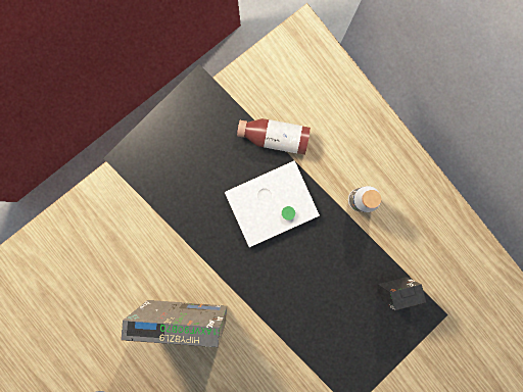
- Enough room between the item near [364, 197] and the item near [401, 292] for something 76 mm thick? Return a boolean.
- true
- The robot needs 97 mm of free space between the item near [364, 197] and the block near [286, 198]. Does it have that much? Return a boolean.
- false
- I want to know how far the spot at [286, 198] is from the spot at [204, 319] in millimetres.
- 267 mm
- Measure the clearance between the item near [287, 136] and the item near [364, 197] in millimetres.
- 110 mm
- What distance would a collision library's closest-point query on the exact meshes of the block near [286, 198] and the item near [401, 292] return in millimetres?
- 167 mm
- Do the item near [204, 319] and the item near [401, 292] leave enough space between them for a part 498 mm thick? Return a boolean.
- false
